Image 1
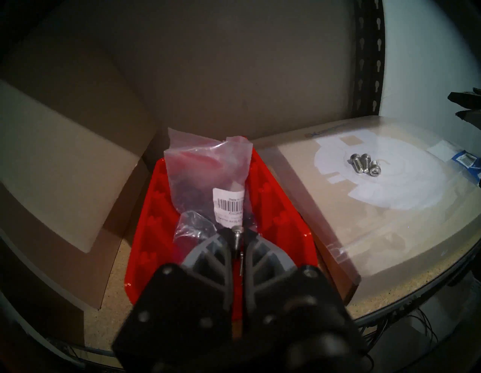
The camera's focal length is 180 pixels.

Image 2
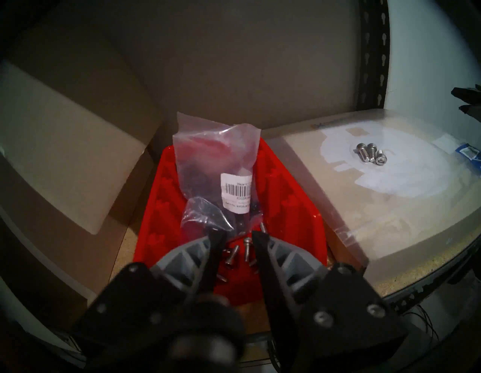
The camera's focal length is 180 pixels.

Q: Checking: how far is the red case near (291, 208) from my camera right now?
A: 10.7 cm
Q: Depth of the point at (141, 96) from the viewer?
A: 23.7 cm
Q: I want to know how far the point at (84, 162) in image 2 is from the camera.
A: 11.1 cm
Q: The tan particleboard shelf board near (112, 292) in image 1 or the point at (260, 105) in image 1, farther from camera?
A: The point at (260, 105) in image 1
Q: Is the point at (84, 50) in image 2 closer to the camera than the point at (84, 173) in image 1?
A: No
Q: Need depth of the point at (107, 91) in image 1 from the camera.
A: 19.0 cm
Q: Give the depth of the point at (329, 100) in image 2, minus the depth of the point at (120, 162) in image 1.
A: 17.4 cm
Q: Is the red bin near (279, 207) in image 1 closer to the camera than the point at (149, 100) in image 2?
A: Yes
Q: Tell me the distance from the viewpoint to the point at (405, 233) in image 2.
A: 10.0 cm
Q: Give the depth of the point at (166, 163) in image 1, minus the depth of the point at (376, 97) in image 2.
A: -18.0 cm
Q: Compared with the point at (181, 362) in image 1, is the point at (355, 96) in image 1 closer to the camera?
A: No
